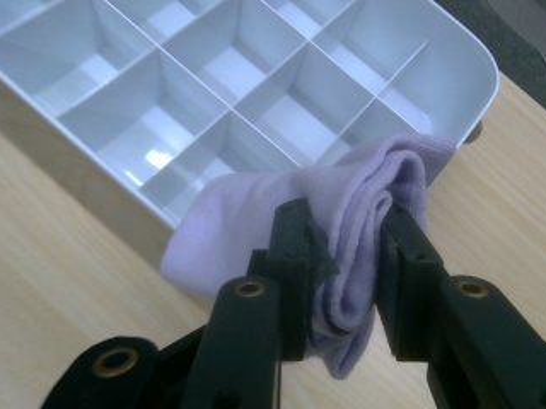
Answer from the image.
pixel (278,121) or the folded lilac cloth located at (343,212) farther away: pixel (278,121)
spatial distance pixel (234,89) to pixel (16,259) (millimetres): 188
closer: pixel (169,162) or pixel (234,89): pixel (169,162)
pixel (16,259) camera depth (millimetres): 245
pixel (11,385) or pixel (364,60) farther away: pixel (364,60)
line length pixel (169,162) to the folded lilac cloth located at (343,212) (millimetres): 156
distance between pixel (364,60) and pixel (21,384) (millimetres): 335
